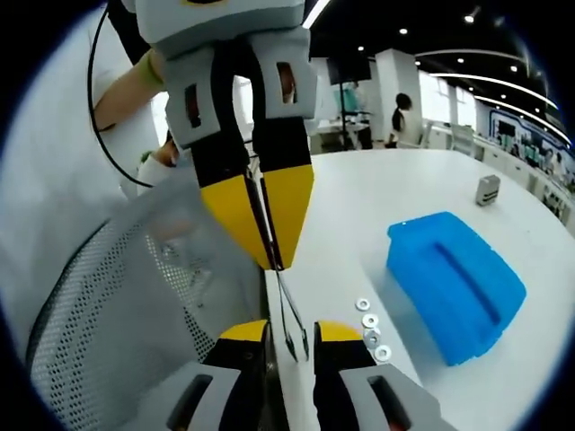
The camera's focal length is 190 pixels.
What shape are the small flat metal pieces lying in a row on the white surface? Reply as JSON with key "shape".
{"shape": "ring"}
What's the camera depth reading for the spot at pixel (246, 85)? (in centimeters)
302.1 cm
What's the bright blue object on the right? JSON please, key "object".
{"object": "plastic tray"}
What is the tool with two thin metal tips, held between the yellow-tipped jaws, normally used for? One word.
Gripping
Tell me: the spot at pixel (308, 187) or the spot at pixel (247, 292), which is nearer the camera?
the spot at pixel (308, 187)
How far away from the viewer does the washers seen at (370, 331) sit? (in centimeters)
14.8 cm
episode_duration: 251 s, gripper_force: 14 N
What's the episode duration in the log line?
The episode duration is 251 s.
